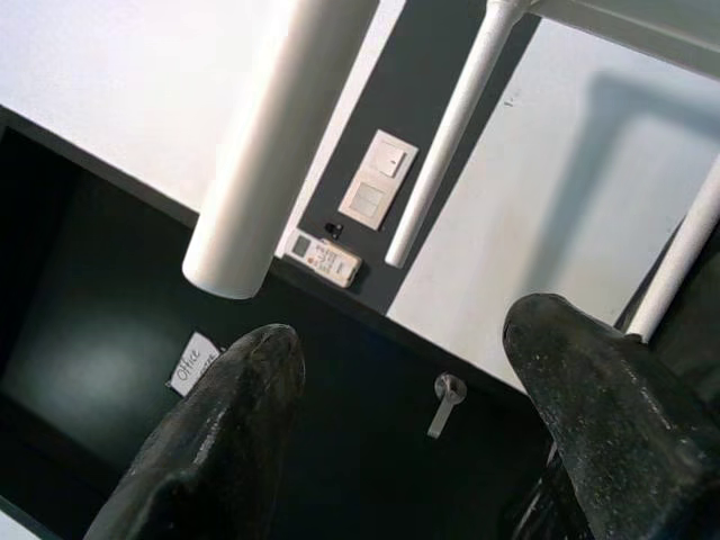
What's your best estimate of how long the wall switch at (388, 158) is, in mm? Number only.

151

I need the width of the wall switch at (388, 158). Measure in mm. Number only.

75

